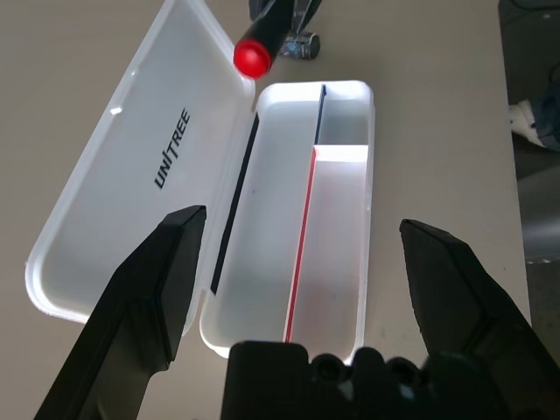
open gripper how much for the red cap?
Answer: around 20mm
Camera-to-red cap range?
Answer: around 173mm
